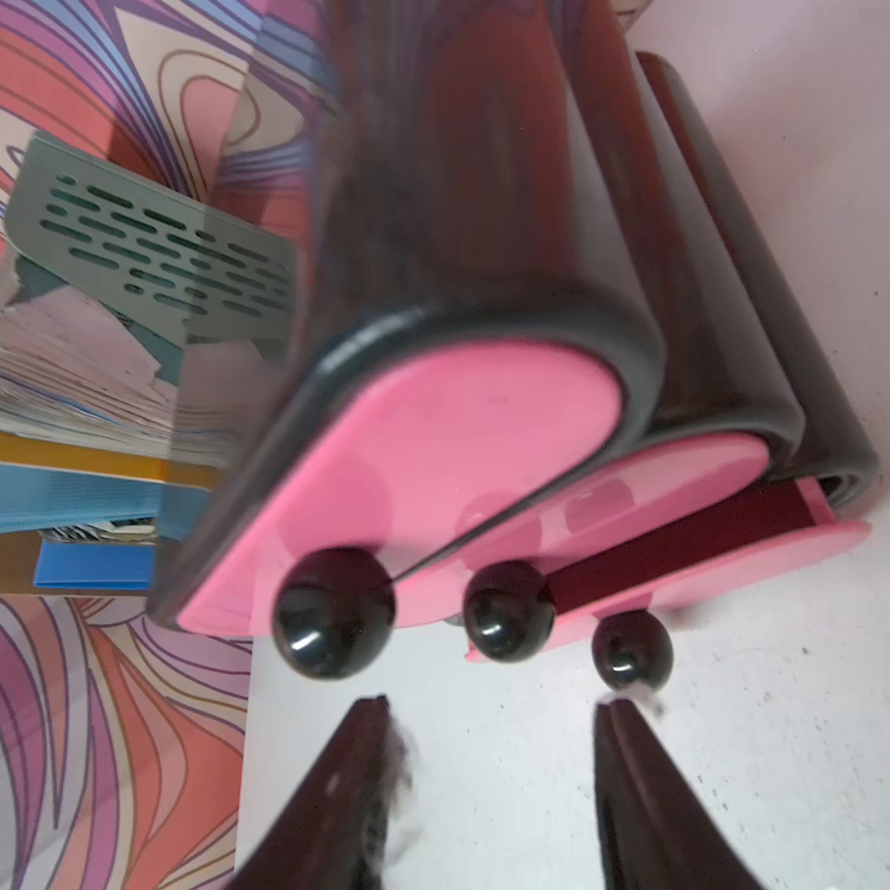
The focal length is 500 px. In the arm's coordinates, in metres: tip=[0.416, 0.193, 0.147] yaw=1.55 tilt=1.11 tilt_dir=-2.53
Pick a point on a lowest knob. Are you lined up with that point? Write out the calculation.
Lowest knob: pixel (630, 647)
Spot straight below the gripper: (798, 688)
Offset right in the picture ~ -0.035 m
Offset up in the picture ~ 0.012 m
Picture right, in the arm's axes = (cos(yaw), sin(yaw)) = (cos(1.55), sin(1.55)) = (0.021, 1.000)
Picture up, in the arm's axes = (-sin(yaw), cos(yaw)) = (-1.000, 0.021)
Move = offset right * picture right + offset up * picture up = -0.035 * (0.021, 1.000) + 0.012 * (-1.000, 0.021) = (-0.013, -0.035) m
Goal = tip + move = (0.416, 0.193) + (-0.013, -0.035) = (0.403, 0.158) m
Length of the move = sqrt((-0.013)**2 + (-0.035)**2) = 0.037 m
Lined up (within 0.02 m)? 0.037 >= 0.02, so no
